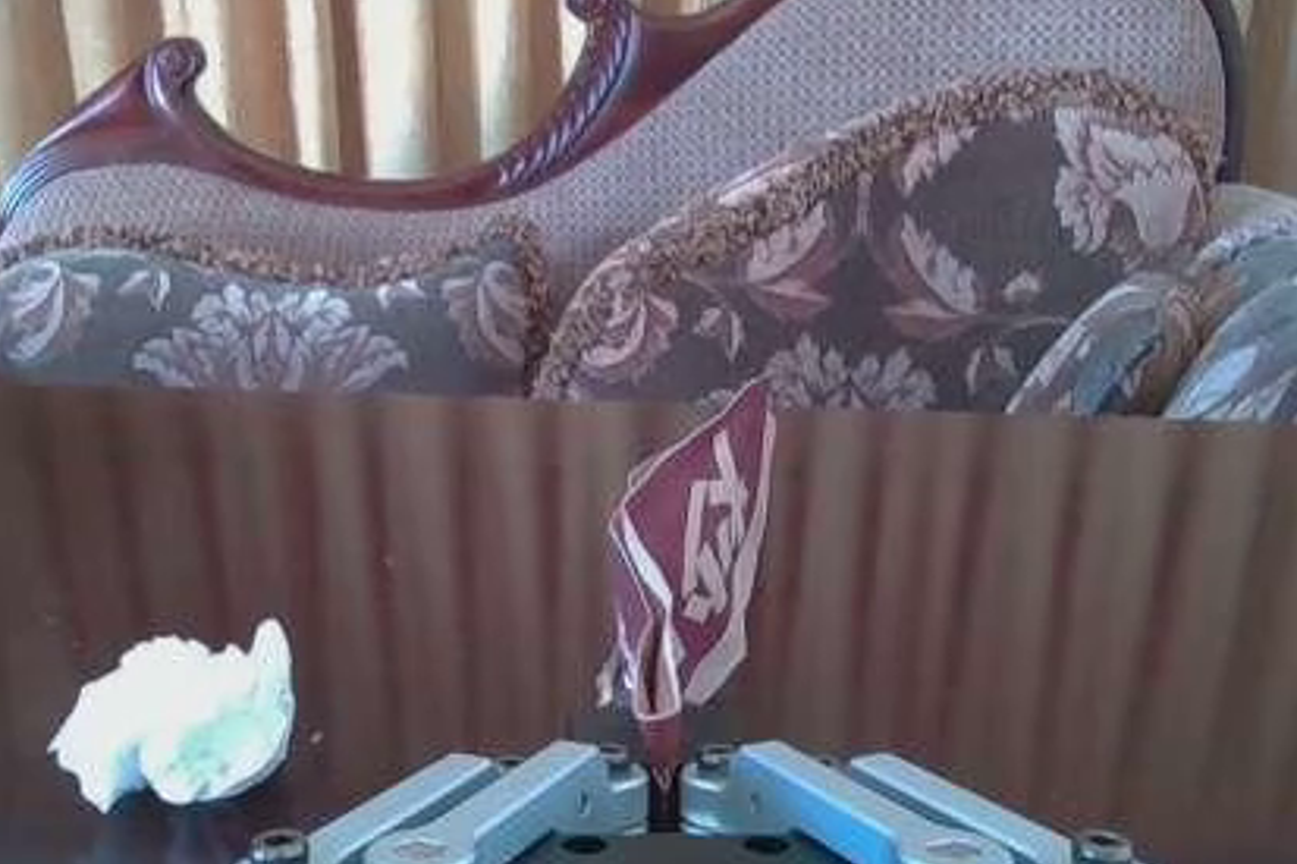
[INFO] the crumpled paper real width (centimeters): 4.7
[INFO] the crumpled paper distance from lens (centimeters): 24.3
